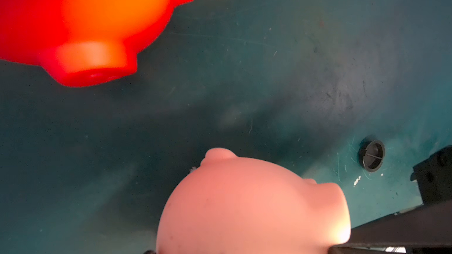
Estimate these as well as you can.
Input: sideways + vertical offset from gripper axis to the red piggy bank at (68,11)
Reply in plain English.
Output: The in-plane displacement from the gripper axis to the red piggy bank at (68,11) amounts to 53 mm to the left and 92 mm up.
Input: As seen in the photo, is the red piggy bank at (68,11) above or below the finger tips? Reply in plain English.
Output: In the photo, the red piggy bank at (68,11) is above the finger tips.
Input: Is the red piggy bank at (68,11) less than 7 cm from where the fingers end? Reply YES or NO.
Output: NO.
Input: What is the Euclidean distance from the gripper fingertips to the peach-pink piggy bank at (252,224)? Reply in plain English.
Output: The gap from the gripper tips to the peach-pink piggy bank at (252,224) is around 17 mm.
